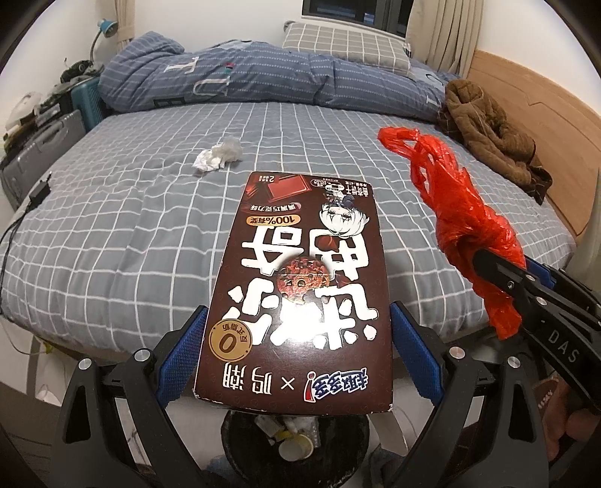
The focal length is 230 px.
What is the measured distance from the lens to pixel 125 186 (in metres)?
0.335

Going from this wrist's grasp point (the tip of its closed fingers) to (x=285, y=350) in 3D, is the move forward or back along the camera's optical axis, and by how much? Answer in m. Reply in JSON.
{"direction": "back", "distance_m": 0.036}

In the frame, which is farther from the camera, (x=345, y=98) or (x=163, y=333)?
(x=345, y=98)

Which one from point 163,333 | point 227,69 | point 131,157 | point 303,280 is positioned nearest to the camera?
point 303,280

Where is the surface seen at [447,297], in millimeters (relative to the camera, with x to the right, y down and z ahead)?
(201, 69, 258)

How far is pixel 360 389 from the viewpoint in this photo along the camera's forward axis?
0.084m

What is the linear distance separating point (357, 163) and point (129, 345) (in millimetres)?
503

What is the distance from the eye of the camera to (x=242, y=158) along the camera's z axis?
0.417 m

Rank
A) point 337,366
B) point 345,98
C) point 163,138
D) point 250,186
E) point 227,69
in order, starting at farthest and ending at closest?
point 345,98 > point 227,69 > point 163,138 > point 250,186 > point 337,366

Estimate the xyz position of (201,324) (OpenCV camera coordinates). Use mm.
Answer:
(-45, 37, 98)

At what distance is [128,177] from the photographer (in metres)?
0.355

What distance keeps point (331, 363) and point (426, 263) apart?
0.248 metres

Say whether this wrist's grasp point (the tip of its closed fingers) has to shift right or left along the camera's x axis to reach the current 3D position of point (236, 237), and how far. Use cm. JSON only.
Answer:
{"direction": "left", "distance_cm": 3.5}

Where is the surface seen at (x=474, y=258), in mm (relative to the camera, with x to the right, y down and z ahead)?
(121, 8, 125)

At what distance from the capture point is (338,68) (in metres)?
0.686

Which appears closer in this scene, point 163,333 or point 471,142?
point 163,333

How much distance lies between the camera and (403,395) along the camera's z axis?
57.2cm

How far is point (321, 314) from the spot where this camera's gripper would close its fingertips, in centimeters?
2.8

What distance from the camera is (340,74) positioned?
27.35 inches

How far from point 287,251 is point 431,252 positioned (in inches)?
10.21

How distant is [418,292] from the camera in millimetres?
257

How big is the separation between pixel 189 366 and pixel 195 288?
6.34 inches

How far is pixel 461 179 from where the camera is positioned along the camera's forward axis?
0.132 metres

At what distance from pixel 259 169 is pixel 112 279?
0.985 ft

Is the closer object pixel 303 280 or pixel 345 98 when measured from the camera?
pixel 303 280

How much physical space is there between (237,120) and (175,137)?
0.193m

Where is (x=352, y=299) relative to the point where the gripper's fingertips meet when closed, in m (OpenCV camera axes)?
(0.027, -0.009, -0.020)
